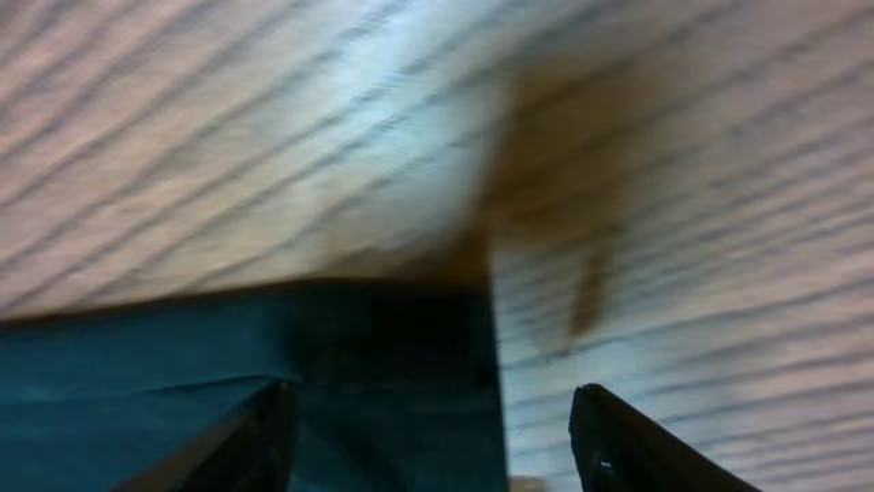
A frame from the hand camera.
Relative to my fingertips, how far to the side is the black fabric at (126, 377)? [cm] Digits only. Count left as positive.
8.8
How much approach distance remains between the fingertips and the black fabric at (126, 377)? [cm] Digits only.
2.6
